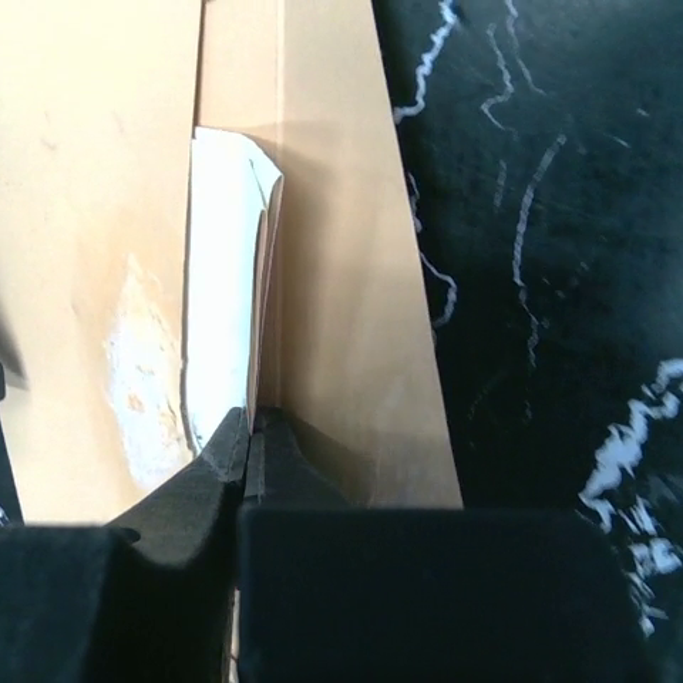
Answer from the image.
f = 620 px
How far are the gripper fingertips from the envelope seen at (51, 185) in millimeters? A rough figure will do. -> 80 mm.
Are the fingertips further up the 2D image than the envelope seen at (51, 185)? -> No.
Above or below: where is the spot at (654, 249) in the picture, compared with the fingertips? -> Above.
